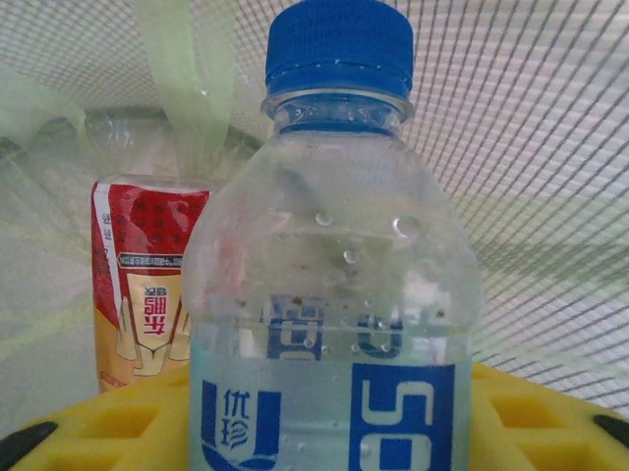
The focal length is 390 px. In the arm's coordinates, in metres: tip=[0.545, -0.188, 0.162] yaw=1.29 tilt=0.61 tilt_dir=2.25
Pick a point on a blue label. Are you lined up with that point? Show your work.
Blue label: pixel (403, 404)
Where the gripper would land if it went straight down: (321, 378)
Offset right in the image ≈ -0.001 m
Offset up in the image ≈ 0.008 m, ignoring height (the point only appears below the landing spot because of the viewpoint)
Image right, in the arm's axes = (cos(yaw), sin(yaw)) = (cos(1.29), sin(1.29)) = (0.277, 0.961)
Image up, in the arm's axes = (-sin(yaw), cos(yaw)) = (-0.961, 0.277)
Move = offset right × image right + offset up × image up = -0.001 × (0.277, 0.961) + 0.008 × (-0.961, 0.277) = (-0.008, 0.001) m
Target = tip + move = (0.545, -0.188) + (-0.008, 0.001) = (0.537, -0.187) m
Length of the move = √((-0.008)² + 0.001²) = 0.008 m
Lined up (within 0.02 m)? 0.008 < 0.02, so yes
